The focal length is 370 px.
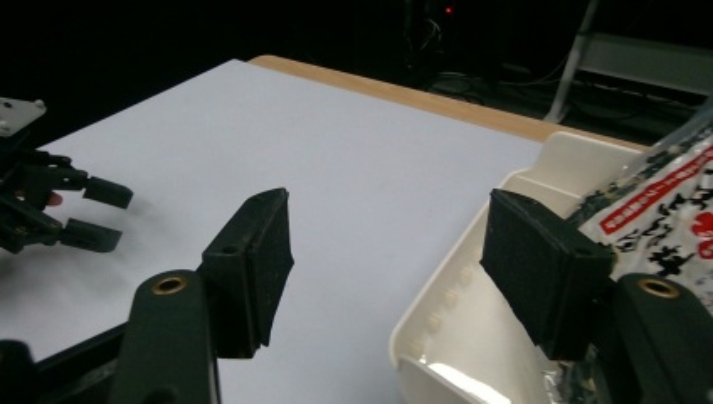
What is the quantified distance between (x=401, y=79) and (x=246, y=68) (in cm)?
127.6

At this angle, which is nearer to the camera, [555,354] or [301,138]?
[555,354]

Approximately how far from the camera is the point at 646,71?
135.1cm

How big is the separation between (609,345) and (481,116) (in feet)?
1.653

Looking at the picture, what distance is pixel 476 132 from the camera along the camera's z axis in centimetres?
46.7

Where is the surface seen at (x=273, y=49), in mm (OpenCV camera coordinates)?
(-356, -656, 1575)

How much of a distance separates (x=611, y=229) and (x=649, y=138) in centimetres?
165.6

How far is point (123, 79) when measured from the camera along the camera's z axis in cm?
101.0

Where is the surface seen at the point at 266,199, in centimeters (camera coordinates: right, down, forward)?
(-2.3, -0.1, 9.3)

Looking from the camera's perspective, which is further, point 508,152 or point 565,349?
point 508,152

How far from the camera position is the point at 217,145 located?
0.486 m

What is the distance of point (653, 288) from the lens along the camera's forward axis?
2.63 inches

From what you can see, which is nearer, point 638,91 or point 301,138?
point 301,138

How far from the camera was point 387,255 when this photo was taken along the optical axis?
13.12 inches

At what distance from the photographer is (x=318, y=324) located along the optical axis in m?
0.289

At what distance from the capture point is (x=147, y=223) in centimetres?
38.8

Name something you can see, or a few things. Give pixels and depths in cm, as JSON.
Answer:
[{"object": "bag", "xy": [665, 209], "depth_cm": 20.4}]

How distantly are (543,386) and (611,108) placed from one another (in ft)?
6.135
